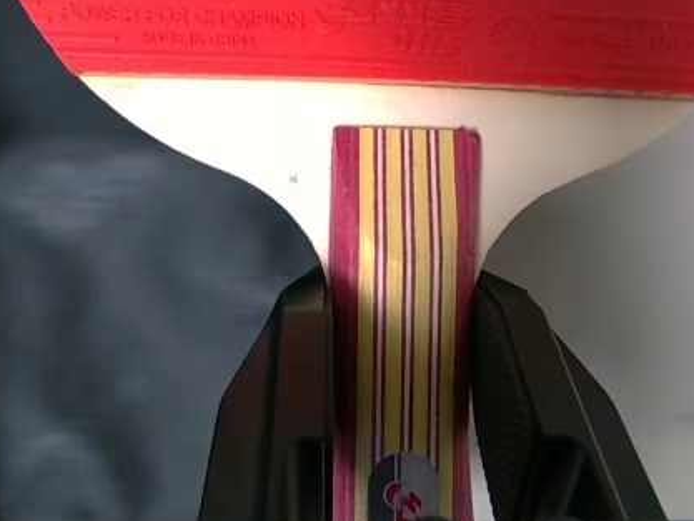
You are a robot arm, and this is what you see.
Depth reading at the surface at 347,406, in cm? Number only.

12.0

What's the range from the camera to the surface at 225,27, in cm? Number only.

11.0

Quick one: depth of the surface at 639,45, in cm? Number only.

11.1

